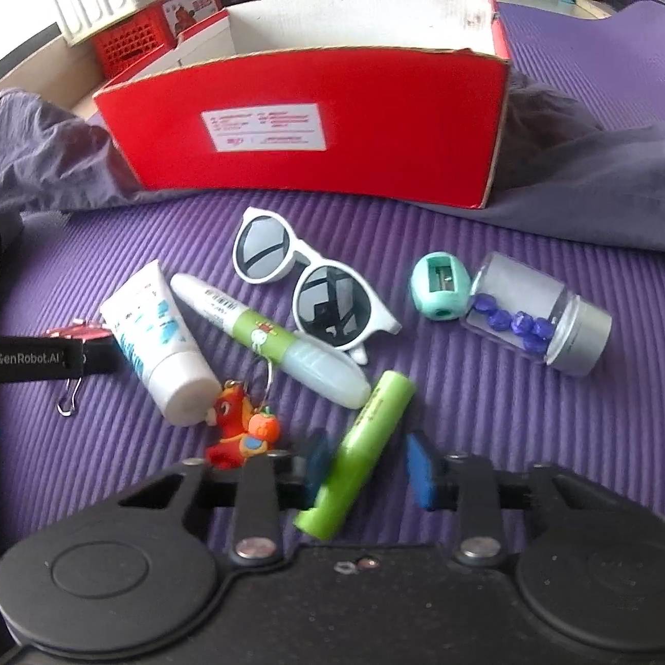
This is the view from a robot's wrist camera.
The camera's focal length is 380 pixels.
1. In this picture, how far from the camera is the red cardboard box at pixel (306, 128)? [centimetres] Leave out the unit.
19.5
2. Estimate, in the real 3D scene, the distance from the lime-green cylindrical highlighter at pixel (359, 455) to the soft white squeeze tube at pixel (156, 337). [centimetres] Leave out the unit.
12.0
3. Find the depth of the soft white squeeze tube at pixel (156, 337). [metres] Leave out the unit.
0.176
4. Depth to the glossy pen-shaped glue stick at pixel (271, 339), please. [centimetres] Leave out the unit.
18.1
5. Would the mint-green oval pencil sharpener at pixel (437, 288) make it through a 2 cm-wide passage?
no
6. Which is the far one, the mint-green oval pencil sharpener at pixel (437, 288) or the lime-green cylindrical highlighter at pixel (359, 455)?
mint-green oval pencil sharpener
